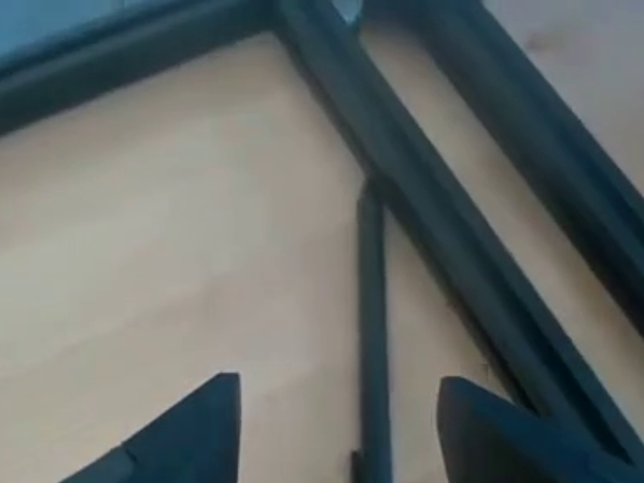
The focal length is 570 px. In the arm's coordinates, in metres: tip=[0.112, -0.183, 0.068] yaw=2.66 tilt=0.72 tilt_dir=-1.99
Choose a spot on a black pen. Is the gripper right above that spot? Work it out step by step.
Black pen: pixel (371, 403)
Going straight down, the gripper lands at: (334, 464)
Error right in the image ≈ 0.013 m
Error up in the image ≈ 0.020 m
Image right, in the arm's axes = (cos(yaw), sin(yaw)) = (cos(2.66), sin(2.66)) = (-0.886, 0.463)
Image up, in the arm's axes = (-sin(yaw), cos(yaw)) = (-0.463, -0.886)
Move = error right · image right + error up · image up = 0.013 · (-0.886, 0.463) + 0.020 · (-0.463, -0.886) = (-0.021, -0.012) m
Goal = tip + move = (0.112, -0.183) + (-0.021, -0.012) = (0.091, -0.195) m
Distance to move = √((-0.021)² + (-0.012)²) = 0.024 m
Lined up (within 0.02 m)? 0.024 ≥ 0.02, so no
